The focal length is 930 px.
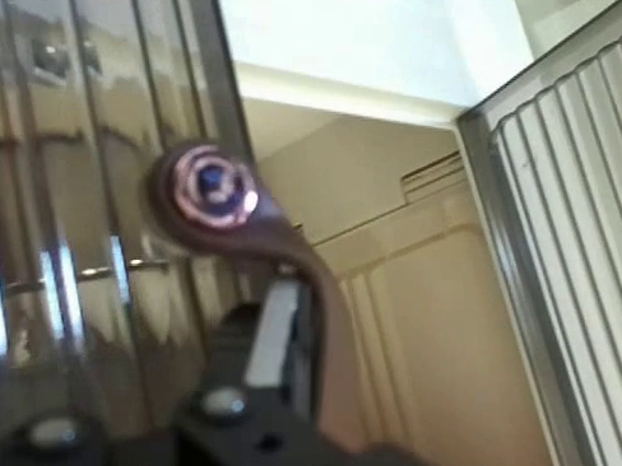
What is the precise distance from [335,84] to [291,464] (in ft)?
0.717

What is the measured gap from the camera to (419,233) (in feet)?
1.431

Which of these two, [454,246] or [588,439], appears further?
[454,246]

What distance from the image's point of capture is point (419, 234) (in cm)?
43.6

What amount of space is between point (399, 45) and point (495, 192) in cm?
7.1

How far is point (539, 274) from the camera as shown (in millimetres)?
358

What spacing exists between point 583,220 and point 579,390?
6.6cm

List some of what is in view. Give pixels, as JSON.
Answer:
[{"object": "handle", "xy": [338, 349]}]

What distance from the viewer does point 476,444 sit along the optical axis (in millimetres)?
416

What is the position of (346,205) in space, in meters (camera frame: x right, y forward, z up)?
(0.018, 0.467, 0.014)

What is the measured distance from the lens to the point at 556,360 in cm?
35.7

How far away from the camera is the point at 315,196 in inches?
18.99

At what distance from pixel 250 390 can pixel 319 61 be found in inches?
8.04

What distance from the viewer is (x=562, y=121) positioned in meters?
0.328

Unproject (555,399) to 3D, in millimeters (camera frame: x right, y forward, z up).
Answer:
(95, 358, -65)

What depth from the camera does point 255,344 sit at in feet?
0.437

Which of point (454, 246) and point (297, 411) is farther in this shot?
point (454, 246)
